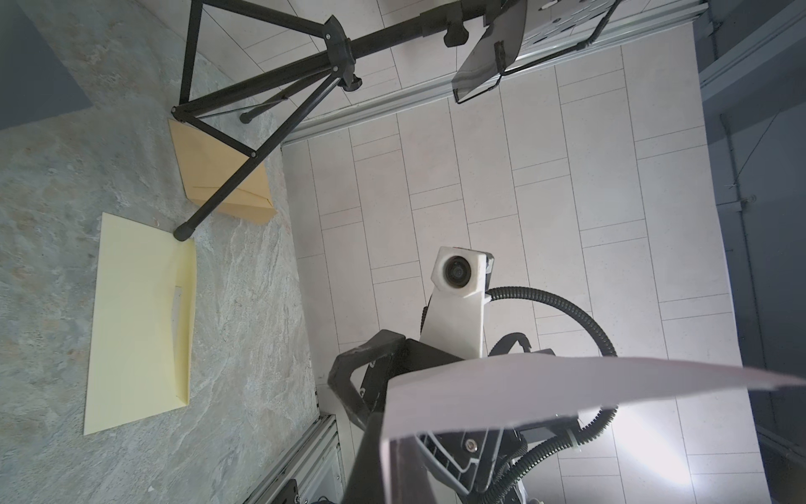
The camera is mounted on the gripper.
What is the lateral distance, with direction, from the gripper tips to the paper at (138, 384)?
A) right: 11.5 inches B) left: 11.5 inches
B) left: 11.5 inches
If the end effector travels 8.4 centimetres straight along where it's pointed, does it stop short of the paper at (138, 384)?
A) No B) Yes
B) Yes
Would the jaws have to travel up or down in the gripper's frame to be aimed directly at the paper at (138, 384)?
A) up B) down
B) down
